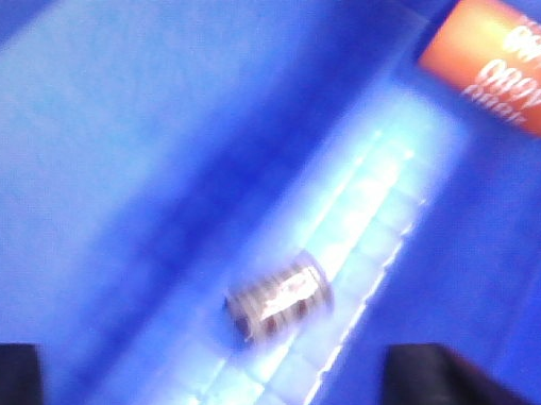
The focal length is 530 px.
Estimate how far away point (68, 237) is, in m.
0.290
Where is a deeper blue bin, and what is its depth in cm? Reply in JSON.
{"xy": [94, 167], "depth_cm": 31.2}
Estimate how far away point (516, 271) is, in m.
0.316
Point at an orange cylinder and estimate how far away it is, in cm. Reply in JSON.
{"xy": [488, 50], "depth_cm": 32.8}
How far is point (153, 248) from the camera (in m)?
0.297
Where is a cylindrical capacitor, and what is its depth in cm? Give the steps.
Pixel: (264, 308)
Edge pixels: (268, 277), (294, 325)
Size in the image = √((294 − 268)² + (325 − 277)²) = 55 px
Real size ≈ 2.9 cm
Depth = focal length × real size / size in the image = 530 × 2.9 / 55 = 27.9 cm
